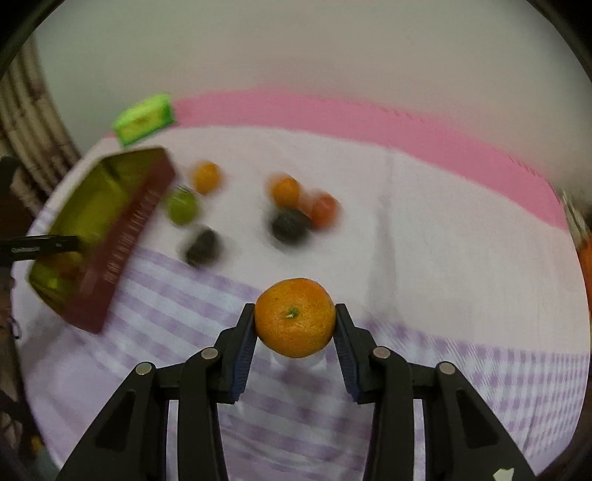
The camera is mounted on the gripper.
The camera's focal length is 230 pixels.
What distance separates the mandarin seen at (295, 323) from the camera? 9.4 cm
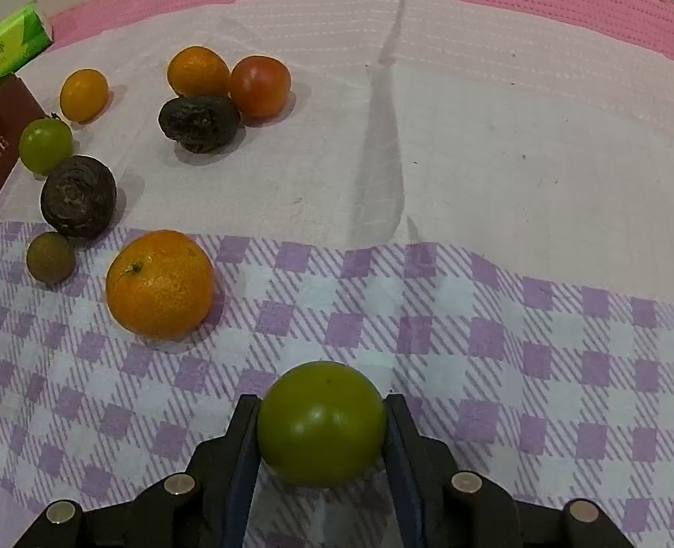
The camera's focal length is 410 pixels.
What distance separates the spot at pixel (169, 320) from the camera? 12.6 cm
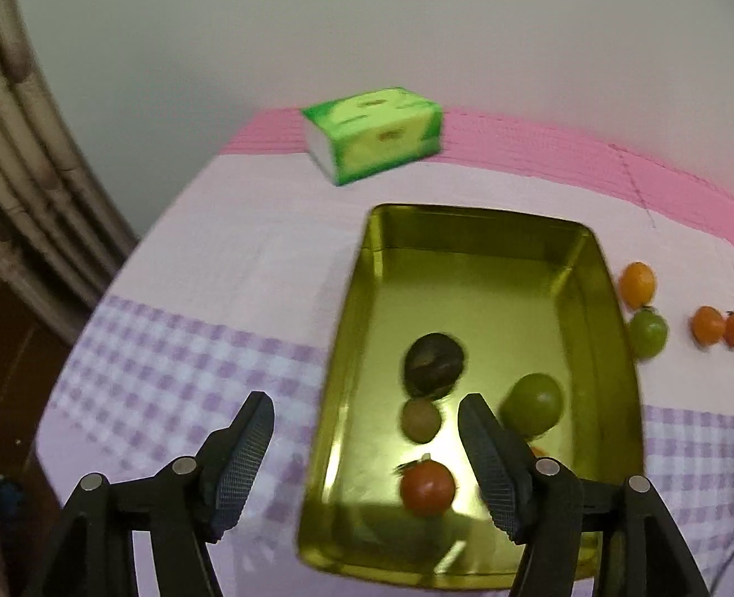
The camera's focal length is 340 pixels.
What distance separates the dark wrinkled fruit seen at (434, 364) from the camera? 19.1 cm
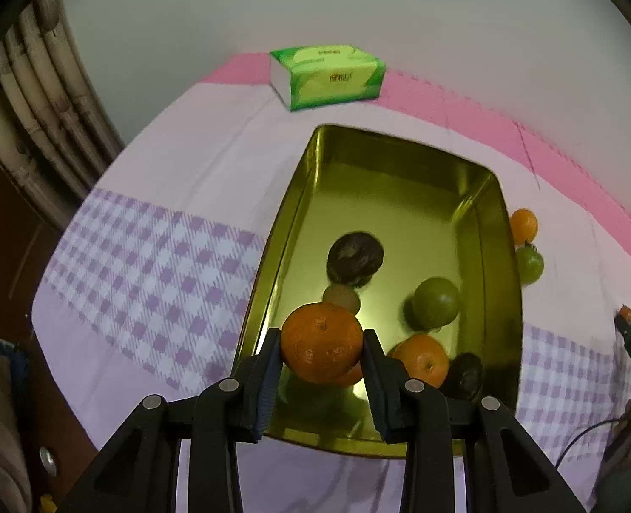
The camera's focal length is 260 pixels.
What distance separates the spot at pixel (302, 75) from the camera? 24.9 cm
